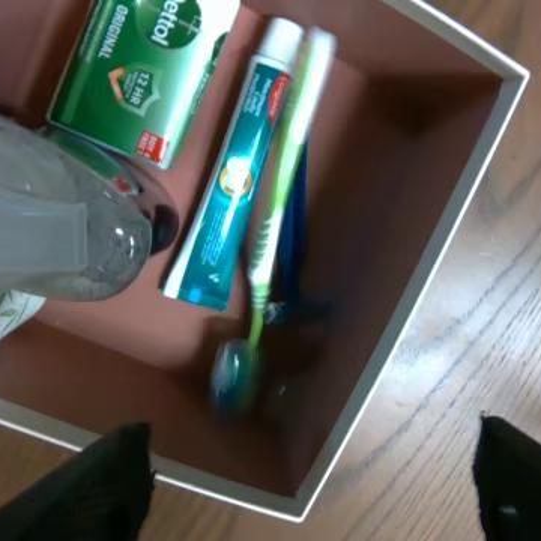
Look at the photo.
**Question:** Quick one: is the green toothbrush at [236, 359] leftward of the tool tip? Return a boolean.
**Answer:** True

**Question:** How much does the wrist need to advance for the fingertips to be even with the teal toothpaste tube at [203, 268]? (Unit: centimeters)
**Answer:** 14.7

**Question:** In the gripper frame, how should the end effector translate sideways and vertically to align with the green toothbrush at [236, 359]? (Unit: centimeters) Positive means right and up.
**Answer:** -3.4, -8.4

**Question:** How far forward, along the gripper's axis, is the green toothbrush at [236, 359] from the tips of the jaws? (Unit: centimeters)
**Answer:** 14.2

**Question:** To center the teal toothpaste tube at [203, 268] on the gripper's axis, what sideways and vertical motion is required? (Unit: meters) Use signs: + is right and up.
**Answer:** -0.048, -0.033

